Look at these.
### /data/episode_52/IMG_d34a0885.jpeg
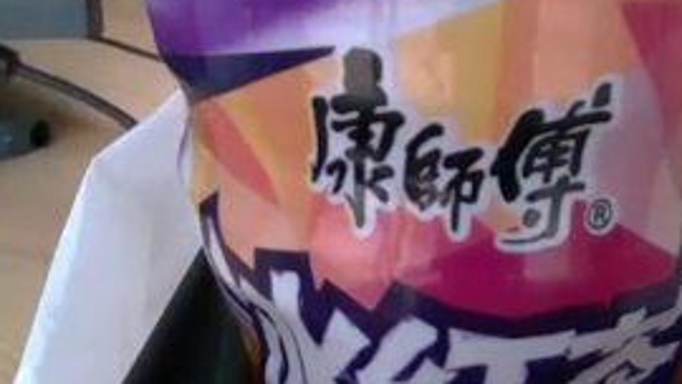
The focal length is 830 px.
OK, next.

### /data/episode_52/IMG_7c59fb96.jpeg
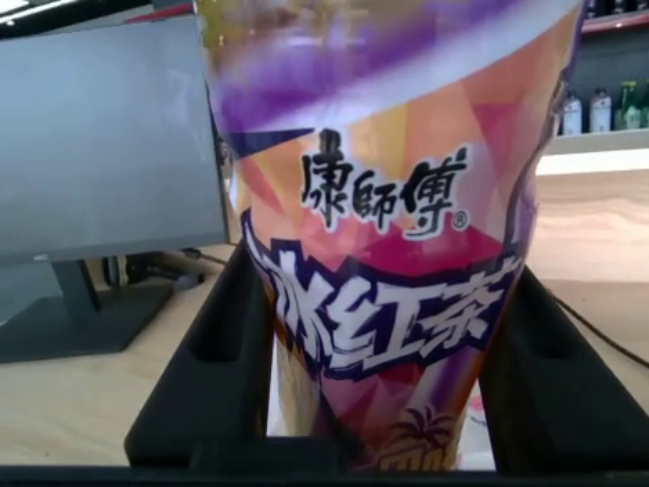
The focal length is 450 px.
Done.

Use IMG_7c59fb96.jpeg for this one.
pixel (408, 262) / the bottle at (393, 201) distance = 1.0 centimetres
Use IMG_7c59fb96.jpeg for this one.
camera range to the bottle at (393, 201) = 6.4 centimetres
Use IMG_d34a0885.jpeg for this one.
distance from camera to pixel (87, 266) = 15.4 centimetres
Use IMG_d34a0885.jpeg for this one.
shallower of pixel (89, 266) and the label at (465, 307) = the label at (465, 307)
